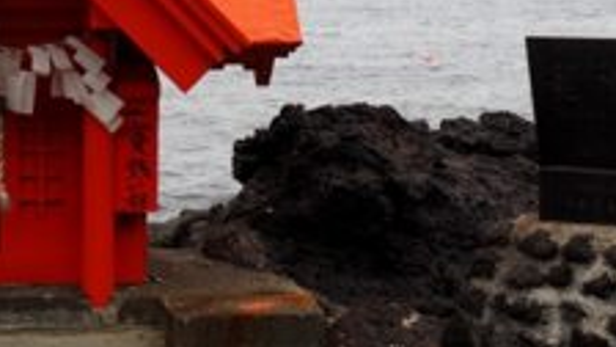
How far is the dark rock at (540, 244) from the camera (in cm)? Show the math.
Opposite edges: (517, 246), (558, 246)
Actual size: about 27.0 cm
Apparent size = 558 - 517 = 41 px
Focal length: about 1850 px
Depth = focal length * actual size / apparent size = 1850 * 27.0 / 41 = 1218.3 cm
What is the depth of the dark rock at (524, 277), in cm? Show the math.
Opposite edges: (501, 276), (542, 276)
Actual size: about 27.2 cm
Apparent size = 542 - 501 = 41 px
Depth = focal length * actual size / apparent size = 1850 * 27.2 / 41 = 1227.3 cm
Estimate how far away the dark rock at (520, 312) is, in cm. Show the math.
Opposite edges: (492, 299), (550, 318)
Actual size: about 40.3 cm
Apparent size = sqrt((550 - 492)^2 + (318 - 299)^2) = 61 px
Depth = focal length * actual size / apparent size = 1850 * 40.3 / 61 = 1222.2 cm
